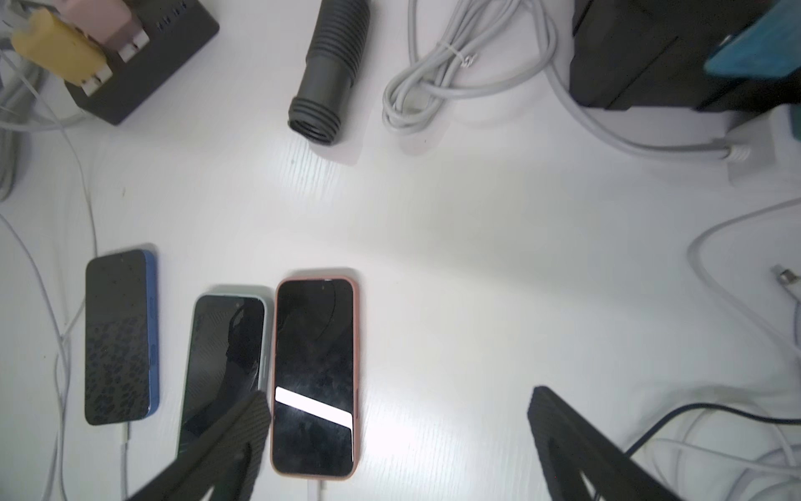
Question: need width of the phone at (x=315, y=340)
In centimetres, please. Format: JSON
Answer: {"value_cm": 7.5}

Question: If you measured straight from the black power strip at (x=179, y=25) to the phone at (x=315, y=340) with a ruler, what would you get (centimetres)? Format: JSON
Answer: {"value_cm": 32.6}

Question: The phone at (x=315, y=340) is how far from the camera (centimetres)? Format: JSON
Answer: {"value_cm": 23.9}

